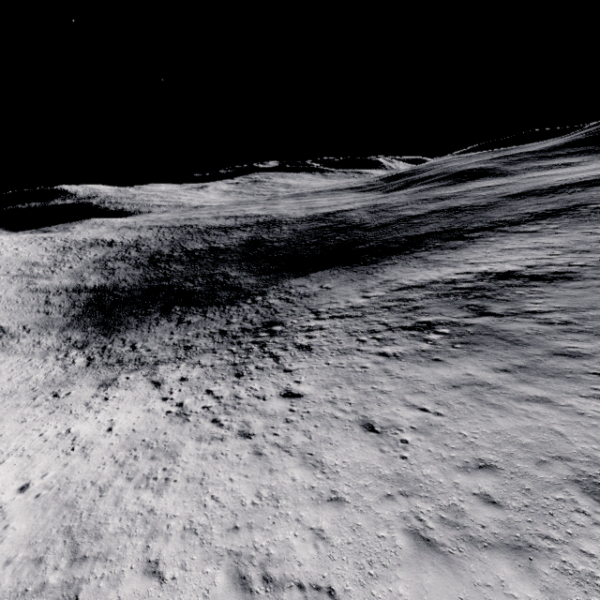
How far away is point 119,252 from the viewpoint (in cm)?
7119

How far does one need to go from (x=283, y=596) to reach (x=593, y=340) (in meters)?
14.9

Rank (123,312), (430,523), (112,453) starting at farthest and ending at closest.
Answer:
(123,312) → (112,453) → (430,523)

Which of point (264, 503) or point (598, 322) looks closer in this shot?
point (264, 503)

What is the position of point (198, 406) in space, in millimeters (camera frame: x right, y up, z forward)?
(-5478, -5730, 16156)

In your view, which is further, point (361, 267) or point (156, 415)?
point (361, 267)

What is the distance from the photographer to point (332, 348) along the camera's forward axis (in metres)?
19.1

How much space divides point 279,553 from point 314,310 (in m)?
22.2

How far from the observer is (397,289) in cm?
2714

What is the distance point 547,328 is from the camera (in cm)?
1445

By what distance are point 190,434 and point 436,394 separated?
10.6 meters

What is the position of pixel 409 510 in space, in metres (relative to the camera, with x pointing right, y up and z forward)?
(2.69, -5.19, 7.39)

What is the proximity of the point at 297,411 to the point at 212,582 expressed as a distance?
22.4 feet

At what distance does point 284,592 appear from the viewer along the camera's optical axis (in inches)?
244

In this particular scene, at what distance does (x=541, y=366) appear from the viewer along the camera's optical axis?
38.9ft

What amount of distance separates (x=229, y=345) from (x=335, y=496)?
19270 mm

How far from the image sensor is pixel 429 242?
38.5 m

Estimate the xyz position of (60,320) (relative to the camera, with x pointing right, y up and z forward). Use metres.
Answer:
(-36.65, -3.08, 45.91)

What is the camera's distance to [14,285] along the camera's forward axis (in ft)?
177

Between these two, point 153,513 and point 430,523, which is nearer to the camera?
point 430,523

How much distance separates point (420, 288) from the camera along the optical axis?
83.7ft

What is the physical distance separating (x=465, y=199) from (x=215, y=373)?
57489 mm

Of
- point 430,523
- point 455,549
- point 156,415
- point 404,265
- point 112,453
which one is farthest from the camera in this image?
point 404,265
